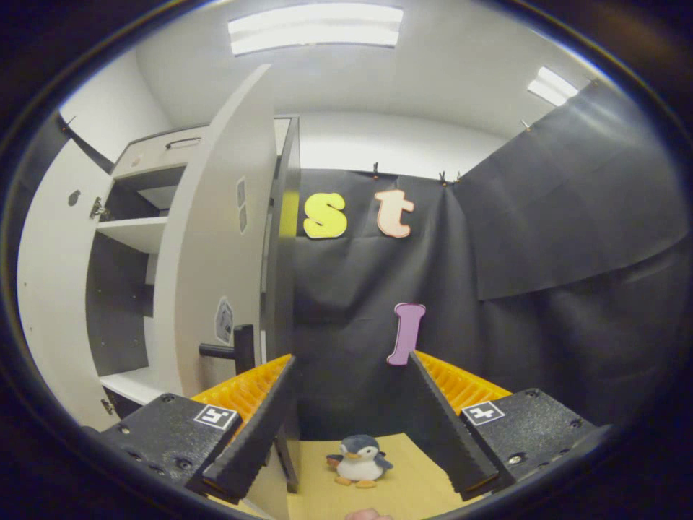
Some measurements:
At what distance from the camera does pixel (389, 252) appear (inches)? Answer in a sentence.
From where the picture was taken, pixel (389, 252) is about 36.3 in away.
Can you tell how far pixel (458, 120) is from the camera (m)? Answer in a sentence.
Relative to the camera, pixel (458, 120) sits at a depth of 1.260 m.
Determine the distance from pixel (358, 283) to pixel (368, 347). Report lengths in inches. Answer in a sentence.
Between pixel (358, 283) and pixel (368, 347), the distance is 11.4 in.
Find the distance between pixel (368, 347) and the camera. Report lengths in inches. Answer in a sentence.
Pixel (368, 347) sits 32.9 in from the camera.
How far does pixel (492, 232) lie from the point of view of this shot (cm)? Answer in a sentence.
Pixel (492, 232) lies at roughly 82.3 cm from the camera.
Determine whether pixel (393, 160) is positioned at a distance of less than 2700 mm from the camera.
yes
